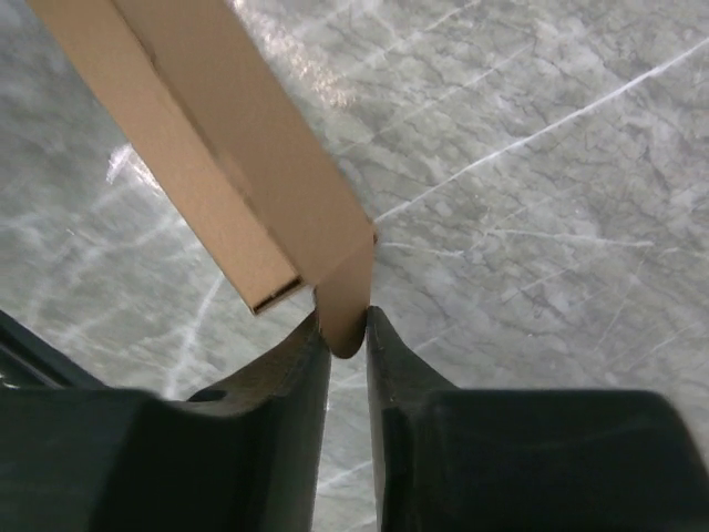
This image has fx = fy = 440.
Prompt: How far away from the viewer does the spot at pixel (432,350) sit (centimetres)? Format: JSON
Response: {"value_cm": 25.2}

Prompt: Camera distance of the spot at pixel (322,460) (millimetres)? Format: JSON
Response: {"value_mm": 264}

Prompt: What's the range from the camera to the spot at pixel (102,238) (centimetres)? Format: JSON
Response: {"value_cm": 24.3}

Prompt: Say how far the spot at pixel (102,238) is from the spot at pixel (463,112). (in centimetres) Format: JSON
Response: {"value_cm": 21.0}

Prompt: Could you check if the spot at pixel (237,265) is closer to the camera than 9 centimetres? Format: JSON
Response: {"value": false}

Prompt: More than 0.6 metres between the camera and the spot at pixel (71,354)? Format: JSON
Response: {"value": false}

